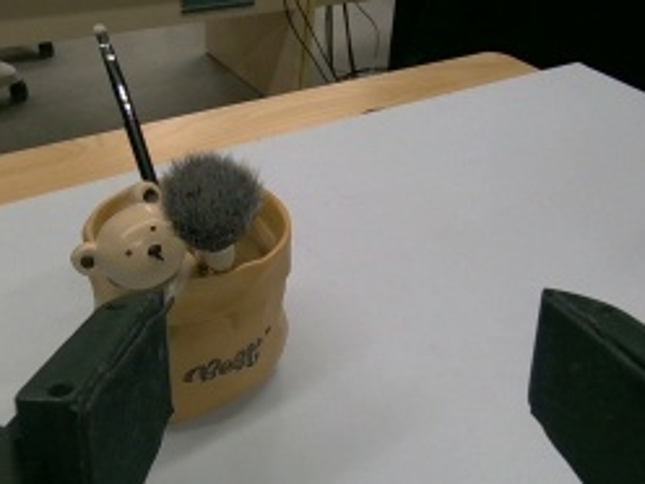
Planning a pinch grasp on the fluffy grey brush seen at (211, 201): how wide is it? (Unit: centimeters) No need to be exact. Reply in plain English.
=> The estimated width of the fluffy grey brush seen at (211, 201) is 2 centimeters.
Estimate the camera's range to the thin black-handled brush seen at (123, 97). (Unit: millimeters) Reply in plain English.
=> Along the camera's viewing axis, the thin black-handled brush seen at (123, 97) is 217 millimeters out.
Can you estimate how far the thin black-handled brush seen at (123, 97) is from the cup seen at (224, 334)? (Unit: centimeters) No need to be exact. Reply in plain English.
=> distance from the cup seen at (224, 334) to the thin black-handled brush seen at (123, 97) is roughly 10 centimeters
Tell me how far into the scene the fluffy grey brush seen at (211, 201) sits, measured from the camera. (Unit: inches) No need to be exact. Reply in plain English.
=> The fluffy grey brush seen at (211, 201) appears at a camera distance of 5 inches.
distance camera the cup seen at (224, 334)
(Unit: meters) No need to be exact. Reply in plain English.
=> Measured from the camera, the cup seen at (224, 334) is 0.21 meters away.
